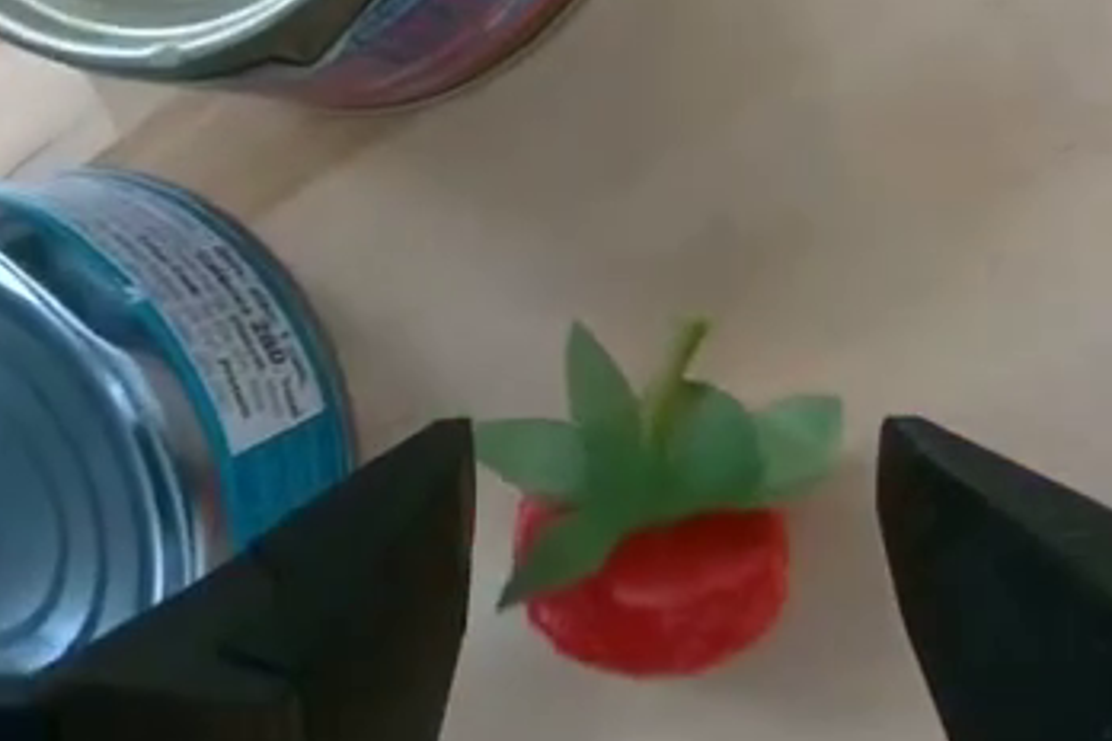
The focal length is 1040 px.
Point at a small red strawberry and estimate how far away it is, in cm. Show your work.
Position in the image: (653, 586)
Opposite edges: (581, 662), (694, 322)
Span in pixels = √((694 − 581)² + (662 − 322)²) = 358 px
Physical span ≈ 4.4 cm
Distance = focal length × physical span ÷ span in pixels = 1040 × 4.4 ÷ 358 = 12.8 cm
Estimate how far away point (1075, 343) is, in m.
0.118
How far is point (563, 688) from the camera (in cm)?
14.3
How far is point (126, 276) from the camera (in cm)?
12.5
